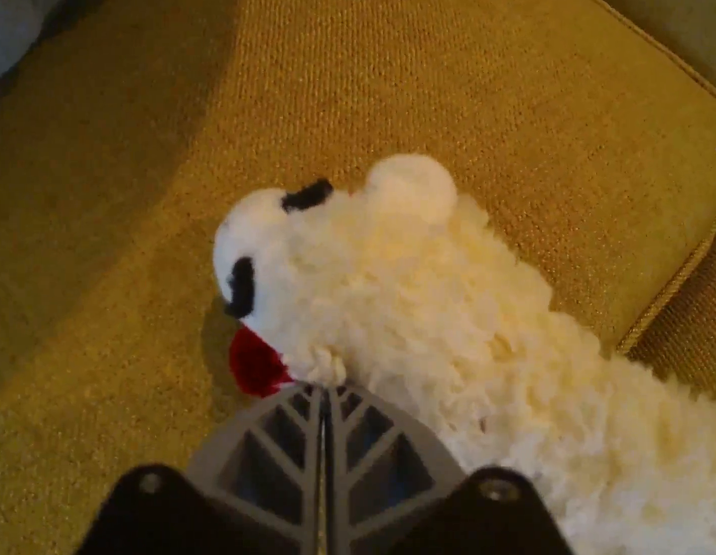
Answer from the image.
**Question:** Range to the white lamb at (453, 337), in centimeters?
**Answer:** Estimated at 11.1 centimeters.

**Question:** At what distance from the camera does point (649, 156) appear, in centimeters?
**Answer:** 22.2 centimeters or so.

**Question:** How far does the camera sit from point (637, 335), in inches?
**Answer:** I'd say 8.2 inches.

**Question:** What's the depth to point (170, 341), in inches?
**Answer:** Close to 6.1 inches.

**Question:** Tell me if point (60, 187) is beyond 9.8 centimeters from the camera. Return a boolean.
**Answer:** True

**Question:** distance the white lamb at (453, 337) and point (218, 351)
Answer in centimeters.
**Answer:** Roughly 8.2 centimeters.

